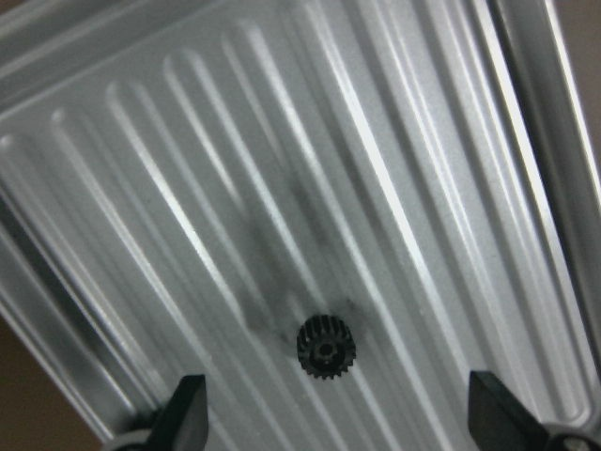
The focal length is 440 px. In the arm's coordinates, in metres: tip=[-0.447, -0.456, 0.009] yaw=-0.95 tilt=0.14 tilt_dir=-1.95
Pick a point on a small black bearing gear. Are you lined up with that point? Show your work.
Small black bearing gear: at (324, 348)
Going straight down, the gripper lands at: (333, 377)
Error right in the picture ≈ -0.002 m
Error up in the picture ≈ 0.009 m
Picture right, in the arm's axes = (cos(yaw), sin(yaw)) = (cos(-0.95), sin(-0.95)) = (0.582, -0.813)
Picture up, in the arm's axes = (-sin(yaw), cos(yaw)) = (0.813, 0.582)
Move = error right · picture right + error up · picture up = -0.002 · (0.582, -0.813) + 0.009 · (0.813, 0.582) = (0.006, 0.007) m
Target = tip + move = (-0.447, -0.456) + (0.006, 0.007) = (-0.441, -0.449) m
Length of the move = √(0.006² + 0.007²) = 0.009 m
Lined up (within 0.02 m)? 0.009 < 0.02, so yes
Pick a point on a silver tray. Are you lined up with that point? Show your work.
Silver tray: at (393, 140)
Going straight down, the gripper lands at: (333, 377)
Error right in the picture ≈ 0.023 m
Error up in the picture ≈ 0.087 m
Picture right, in the arm's axes = (cos(yaw), sin(yaw)) = (cos(-0.95), sin(-0.95)) = (0.582, -0.813)
Picture up, in the arm's axes = (-sin(yaw), cos(yaw)) = (0.813, 0.582)
Move = error right · picture right + error up · picture up = 0.023 · (0.582, -0.813) + 0.087 · (0.813, 0.582) = (0.084, 0.032) m
Target = tip + move = (-0.447, -0.456) + (0.084, 0.032) = (-0.363, -0.424) m
Length of the move = √(0.084² + 0.032²) = 0.090 m
Lined up (within 0.02 m)? 0.090 ≥ 0.02, so no
